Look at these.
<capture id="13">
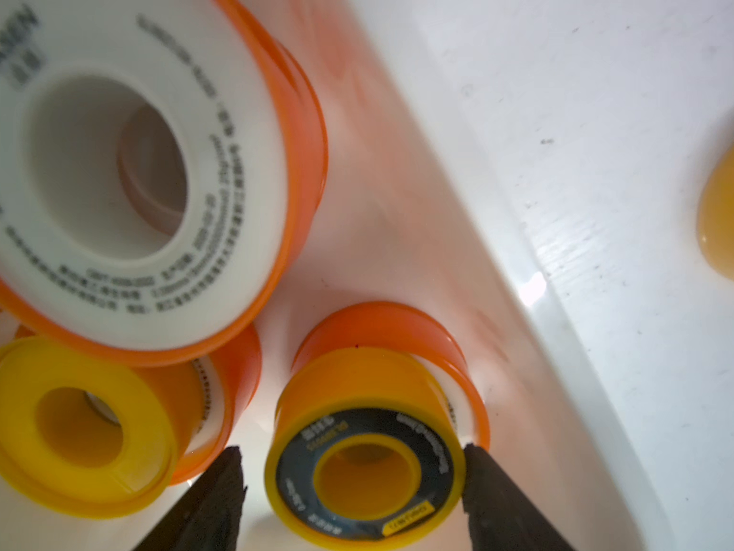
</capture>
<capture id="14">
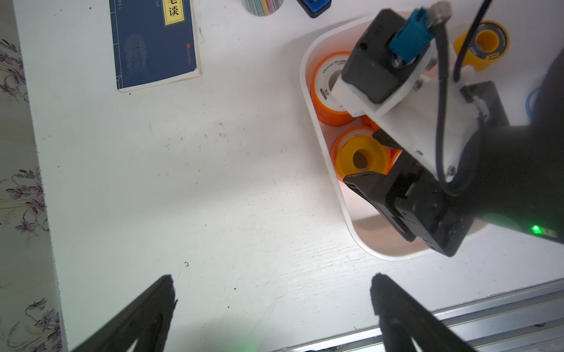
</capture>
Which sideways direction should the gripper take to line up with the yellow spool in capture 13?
left
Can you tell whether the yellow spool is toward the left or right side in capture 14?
right
